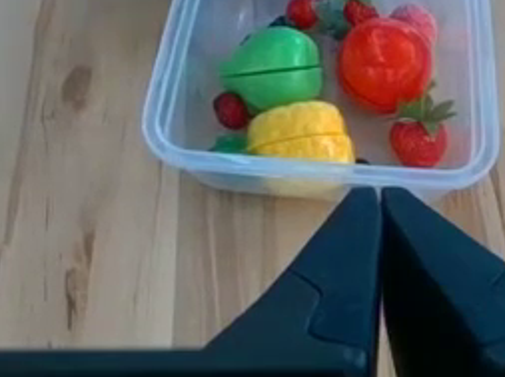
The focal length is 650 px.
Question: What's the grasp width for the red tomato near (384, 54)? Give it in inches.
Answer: 2.0 in

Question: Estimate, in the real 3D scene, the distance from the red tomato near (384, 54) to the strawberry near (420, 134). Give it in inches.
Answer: 1.9 in

